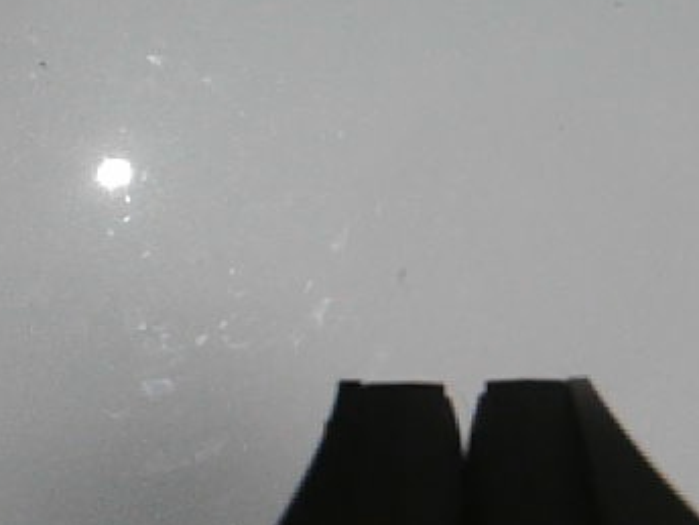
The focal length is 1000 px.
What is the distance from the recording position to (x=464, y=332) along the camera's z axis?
1.295 ft

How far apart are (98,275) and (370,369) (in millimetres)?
112

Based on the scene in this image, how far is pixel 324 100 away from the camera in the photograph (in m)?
0.443

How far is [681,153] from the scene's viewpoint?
43.7 cm

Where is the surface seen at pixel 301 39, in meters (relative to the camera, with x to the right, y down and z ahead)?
(-0.022, -0.102, 0.458)

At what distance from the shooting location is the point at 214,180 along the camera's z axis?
1.388ft

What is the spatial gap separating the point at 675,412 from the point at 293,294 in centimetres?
15.6

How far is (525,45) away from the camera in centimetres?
46.2

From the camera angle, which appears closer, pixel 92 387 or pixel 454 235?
pixel 92 387

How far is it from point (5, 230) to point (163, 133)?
0.073m

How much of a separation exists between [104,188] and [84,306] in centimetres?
5.2

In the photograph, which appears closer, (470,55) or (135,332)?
(135,332)

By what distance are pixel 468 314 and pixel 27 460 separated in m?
0.168

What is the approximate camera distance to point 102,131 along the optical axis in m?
0.433

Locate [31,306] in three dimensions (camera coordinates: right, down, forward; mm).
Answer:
(-119, 16, 396)

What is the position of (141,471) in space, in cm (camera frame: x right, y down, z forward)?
(-7.2, 7.2, 36.8)

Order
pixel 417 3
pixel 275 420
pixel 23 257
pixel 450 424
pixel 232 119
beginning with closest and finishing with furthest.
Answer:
pixel 450 424, pixel 275 420, pixel 23 257, pixel 232 119, pixel 417 3

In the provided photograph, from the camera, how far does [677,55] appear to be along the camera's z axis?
46.3cm

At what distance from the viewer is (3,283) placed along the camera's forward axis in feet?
1.313

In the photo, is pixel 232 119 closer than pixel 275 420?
No

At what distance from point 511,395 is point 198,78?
35.5 centimetres

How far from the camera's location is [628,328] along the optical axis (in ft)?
1.304

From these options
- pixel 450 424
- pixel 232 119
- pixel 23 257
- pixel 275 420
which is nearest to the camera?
pixel 450 424
